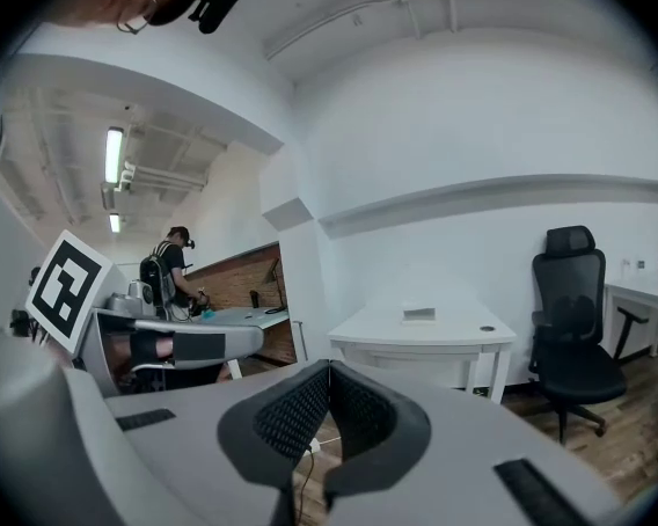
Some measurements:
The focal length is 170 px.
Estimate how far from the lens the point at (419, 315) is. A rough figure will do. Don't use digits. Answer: seventy-eight centimetres
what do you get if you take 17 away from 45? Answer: 28
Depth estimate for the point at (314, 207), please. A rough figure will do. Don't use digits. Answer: one hundred thirty-two centimetres
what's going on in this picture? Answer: it's a wide fisheye view past a gripper's dark jaws into a white-walled room with desks, an office chair and a person wearing a backpack in the background.
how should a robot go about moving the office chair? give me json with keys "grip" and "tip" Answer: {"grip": "hold the backrest frame firmly", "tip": "push it slowly so it rolls on its casters and doesn't tip or bump the desk"}
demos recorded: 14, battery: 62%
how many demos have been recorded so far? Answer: 14 demos have been recorded so far.
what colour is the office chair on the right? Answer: black
